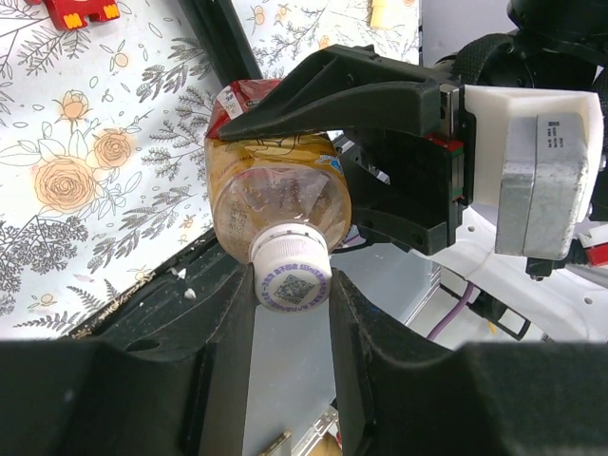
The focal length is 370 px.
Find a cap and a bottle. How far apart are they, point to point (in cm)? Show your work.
Cap: pixel (288, 254), depth ≈ 13.2 cm
Bottle: pixel (279, 199), depth ≈ 16.0 cm
Difference in the image plane ≈ 2.2 cm
Depth difference = 16.0 - 13.2 = 2.8 cm
Total distance = √(difference in the image plane² + depth difference²) = √(2.2² + 2.8²) = 3.6 cm
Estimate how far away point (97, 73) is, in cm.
25.7
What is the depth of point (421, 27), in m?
0.53
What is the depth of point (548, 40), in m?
0.18
